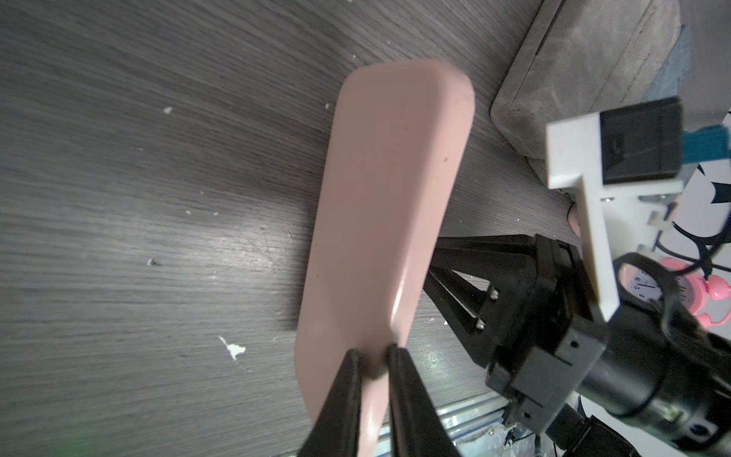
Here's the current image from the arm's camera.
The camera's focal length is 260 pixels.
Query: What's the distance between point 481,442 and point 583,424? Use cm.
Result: 16.0 cm.
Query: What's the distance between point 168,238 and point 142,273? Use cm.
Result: 1.9 cm.
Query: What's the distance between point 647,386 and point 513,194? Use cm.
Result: 15.5 cm.
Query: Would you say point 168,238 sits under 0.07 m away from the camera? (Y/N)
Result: N.
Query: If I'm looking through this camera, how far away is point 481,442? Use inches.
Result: 15.7 in.
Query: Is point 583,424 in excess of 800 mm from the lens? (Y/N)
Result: N.
